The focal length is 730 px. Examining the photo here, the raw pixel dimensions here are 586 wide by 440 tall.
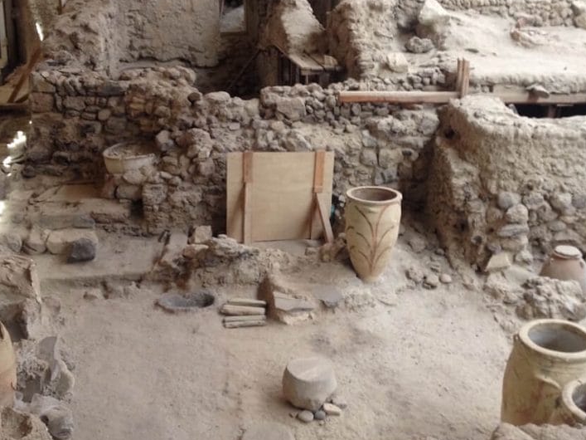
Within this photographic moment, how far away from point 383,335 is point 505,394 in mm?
1822

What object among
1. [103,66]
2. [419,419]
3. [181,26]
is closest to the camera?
[419,419]

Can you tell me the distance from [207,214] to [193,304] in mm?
1471

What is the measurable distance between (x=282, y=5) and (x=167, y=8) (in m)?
2.11

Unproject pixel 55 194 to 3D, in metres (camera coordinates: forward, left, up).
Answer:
(8.45, 2.66, 0.29)

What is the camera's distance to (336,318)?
677 cm

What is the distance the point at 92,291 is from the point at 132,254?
719 millimetres

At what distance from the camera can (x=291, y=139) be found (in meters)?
8.08

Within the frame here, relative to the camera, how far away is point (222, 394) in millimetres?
5704

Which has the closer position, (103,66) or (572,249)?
(572,249)

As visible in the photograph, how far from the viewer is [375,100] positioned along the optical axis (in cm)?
833

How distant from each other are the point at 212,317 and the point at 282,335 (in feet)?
2.28

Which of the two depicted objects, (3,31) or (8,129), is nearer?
(8,129)

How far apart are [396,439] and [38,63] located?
649 cm

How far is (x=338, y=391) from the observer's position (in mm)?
5738

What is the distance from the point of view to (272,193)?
791 centimetres

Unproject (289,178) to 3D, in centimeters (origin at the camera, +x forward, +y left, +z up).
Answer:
(791, 3, 45)

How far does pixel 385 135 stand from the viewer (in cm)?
831

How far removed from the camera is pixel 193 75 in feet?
29.4

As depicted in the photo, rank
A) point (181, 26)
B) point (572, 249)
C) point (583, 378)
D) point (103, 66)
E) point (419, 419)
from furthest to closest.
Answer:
point (181, 26) → point (103, 66) → point (572, 249) → point (419, 419) → point (583, 378)

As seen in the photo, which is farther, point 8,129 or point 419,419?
point 8,129

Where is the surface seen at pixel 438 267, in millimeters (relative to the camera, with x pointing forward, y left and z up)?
(7592, -1517, -499)

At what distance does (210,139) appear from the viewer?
8080 millimetres
